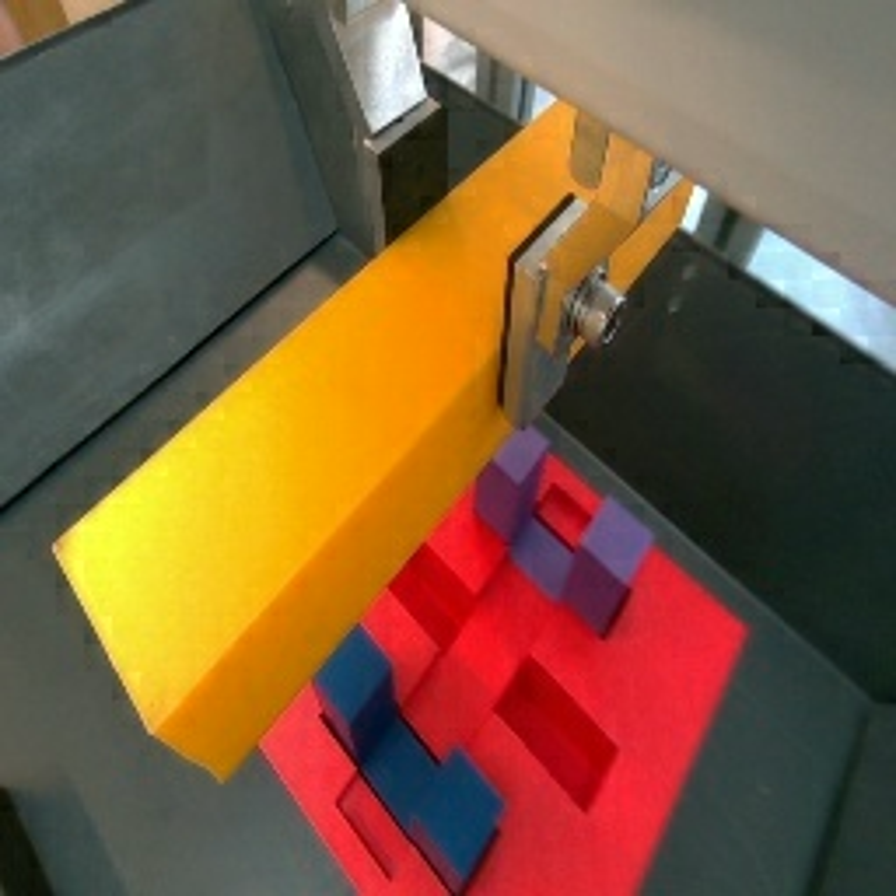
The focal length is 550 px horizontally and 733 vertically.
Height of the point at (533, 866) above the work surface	5cm
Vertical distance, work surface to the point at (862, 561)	7cm
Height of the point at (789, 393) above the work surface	12cm
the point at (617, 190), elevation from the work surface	30cm
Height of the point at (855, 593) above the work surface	5cm
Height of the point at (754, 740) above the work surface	0cm
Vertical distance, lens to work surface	37cm
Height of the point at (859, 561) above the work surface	7cm
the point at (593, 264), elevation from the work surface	30cm
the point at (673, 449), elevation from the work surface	5cm
